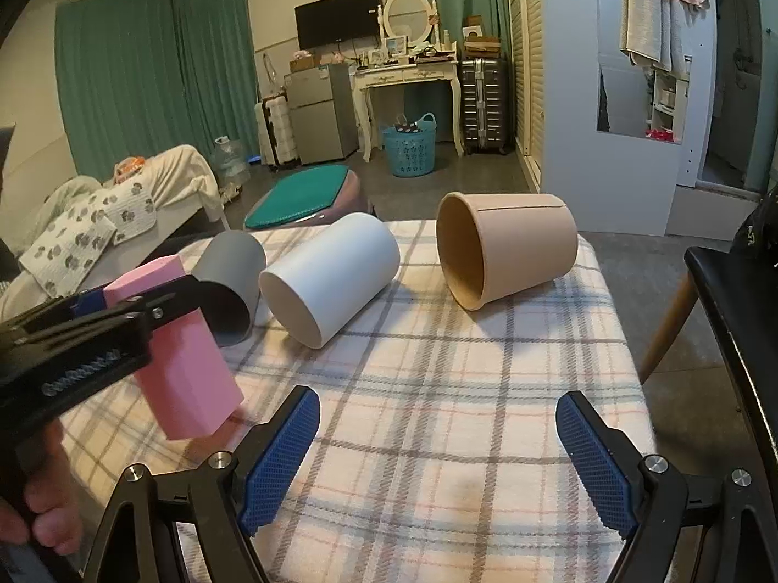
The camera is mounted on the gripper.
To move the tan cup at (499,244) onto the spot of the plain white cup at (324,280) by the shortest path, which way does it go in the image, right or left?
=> Left.
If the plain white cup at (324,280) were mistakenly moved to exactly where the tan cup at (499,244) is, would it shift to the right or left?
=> Right.
